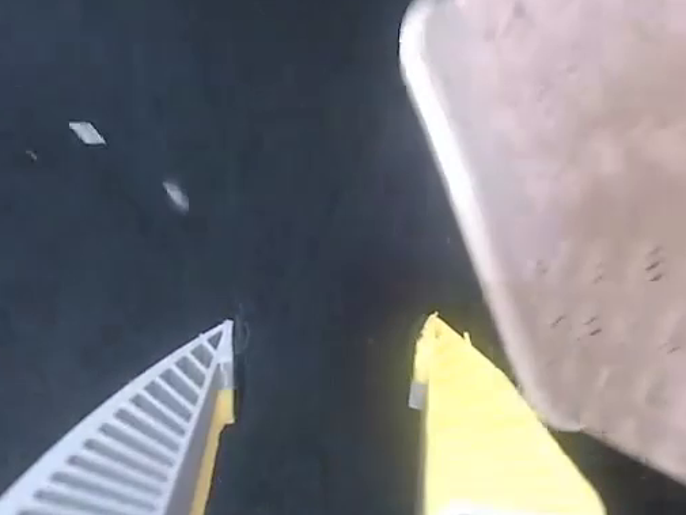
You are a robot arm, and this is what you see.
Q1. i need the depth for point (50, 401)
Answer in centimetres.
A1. 17.9

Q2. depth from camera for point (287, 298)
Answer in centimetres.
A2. 18.7

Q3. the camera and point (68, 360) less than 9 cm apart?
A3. No.

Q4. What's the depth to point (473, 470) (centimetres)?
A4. 9.0

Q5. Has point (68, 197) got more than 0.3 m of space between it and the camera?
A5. No.

